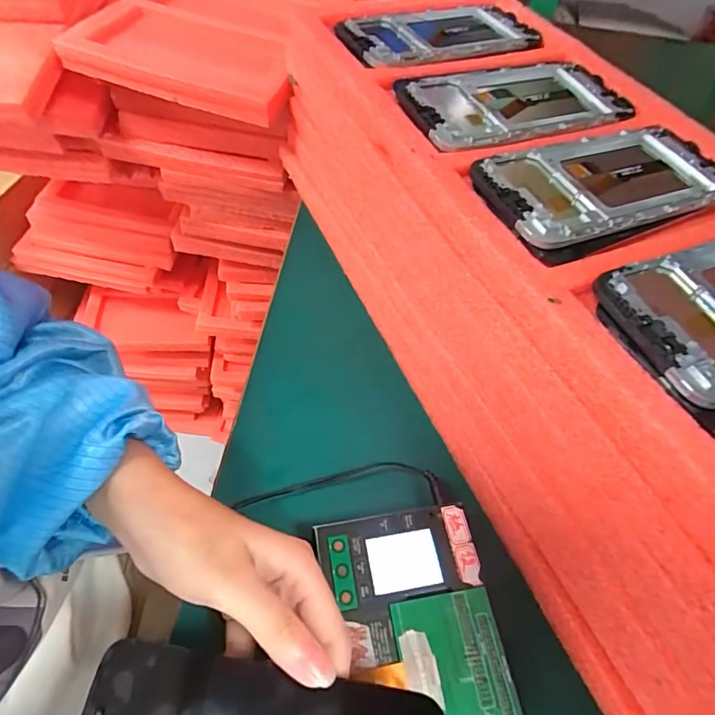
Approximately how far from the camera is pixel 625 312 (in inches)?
8.02

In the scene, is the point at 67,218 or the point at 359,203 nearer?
the point at 359,203

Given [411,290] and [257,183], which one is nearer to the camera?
[411,290]

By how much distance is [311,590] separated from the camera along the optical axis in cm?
21.7

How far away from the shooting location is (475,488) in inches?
12.72

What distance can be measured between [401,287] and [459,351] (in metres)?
0.078

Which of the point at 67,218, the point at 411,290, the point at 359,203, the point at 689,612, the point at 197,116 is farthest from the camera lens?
the point at 67,218

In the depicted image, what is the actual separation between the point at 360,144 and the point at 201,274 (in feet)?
2.097

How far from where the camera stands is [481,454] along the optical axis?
309mm

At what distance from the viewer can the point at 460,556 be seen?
277 mm

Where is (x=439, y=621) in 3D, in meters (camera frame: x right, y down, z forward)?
(0.045, 0.146, 0.255)

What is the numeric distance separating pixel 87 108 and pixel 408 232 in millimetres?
407

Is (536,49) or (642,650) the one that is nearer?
(642,650)

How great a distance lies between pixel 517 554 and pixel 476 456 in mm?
68

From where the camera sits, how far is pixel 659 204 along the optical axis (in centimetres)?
25.5

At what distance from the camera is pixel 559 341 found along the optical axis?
0.201m

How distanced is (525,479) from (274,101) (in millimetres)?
375

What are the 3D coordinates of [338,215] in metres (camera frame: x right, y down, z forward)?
(-0.017, -0.127, 0.408)

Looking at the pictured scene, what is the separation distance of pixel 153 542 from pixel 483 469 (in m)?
0.205

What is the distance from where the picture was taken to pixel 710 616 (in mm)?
174

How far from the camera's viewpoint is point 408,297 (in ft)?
1.108

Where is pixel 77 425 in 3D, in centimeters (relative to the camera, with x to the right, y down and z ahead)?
(-15.5, 3.8, 25.3)

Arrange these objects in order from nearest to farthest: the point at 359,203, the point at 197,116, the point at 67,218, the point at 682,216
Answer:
the point at 682,216 → the point at 359,203 → the point at 197,116 → the point at 67,218
